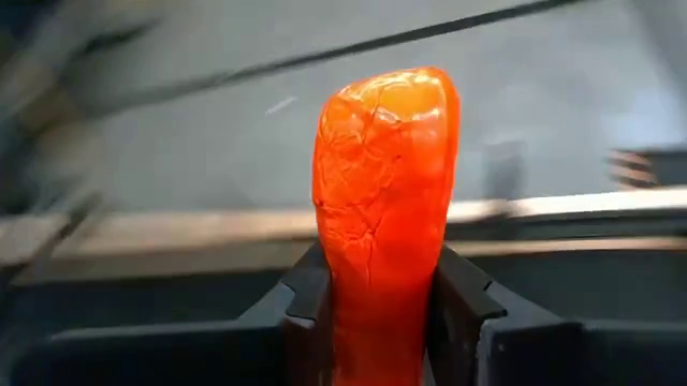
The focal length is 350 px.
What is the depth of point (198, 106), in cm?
203.3
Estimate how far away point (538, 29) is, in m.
1.465
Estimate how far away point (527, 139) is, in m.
1.265
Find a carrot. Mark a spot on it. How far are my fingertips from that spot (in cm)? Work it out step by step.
Where the fingertips would meet: pixel (384, 253), depth: about 10.9 cm
Carrot: pixel (388, 130), depth: about 7.4 cm
Forward = object depth - fingertip depth = 7.4 - 10.9 = -3.5 cm
Right of the fingertips: about -0.3 cm
Down from the fingertips: about -3.2 cm
Straight-line distance = sqrt(forward^2 + right^2 + down^2) = sqrt((-3.5)^2 + (-0.3)^2 + (-3.2)^2) = 4.8 cm
